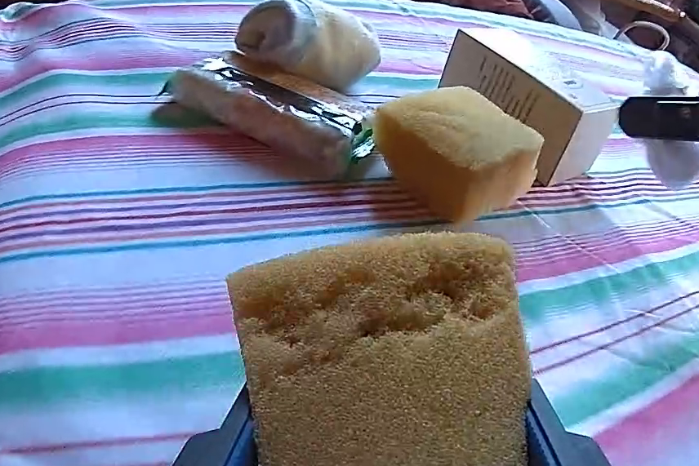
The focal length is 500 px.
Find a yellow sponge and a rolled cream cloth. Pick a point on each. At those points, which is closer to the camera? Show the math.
Yellow sponge: pixel (381, 362), depth ~ 10.5 cm
Rolled cream cloth: pixel (312, 44), depth ~ 22.3 cm
Comparison: 10.5 < 22.3
Closer: yellow sponge
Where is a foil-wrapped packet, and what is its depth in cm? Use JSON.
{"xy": [271, 117], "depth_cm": 21.1}
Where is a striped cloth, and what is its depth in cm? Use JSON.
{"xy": [34, 338], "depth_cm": 12.3}
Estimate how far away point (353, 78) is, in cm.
25.7
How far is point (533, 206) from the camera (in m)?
0.248
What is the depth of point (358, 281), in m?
0.110
